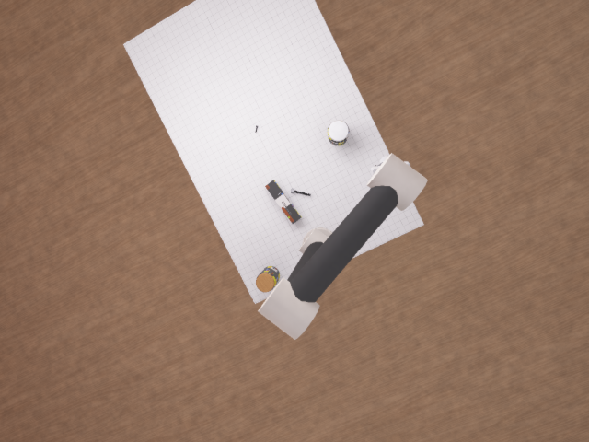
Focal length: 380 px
Where along the depth axis is the jar seen at (268,279), counting from the camera? [m]
approximately 1.42 m
depth check: the box seen at (282,202) vs point (142,183), which is farther
point (142,183)
camera to point (389,427) distance pls
[m]
approximately 2.39 m
depth of point (68,111)
[m]
approximately 2.42 m
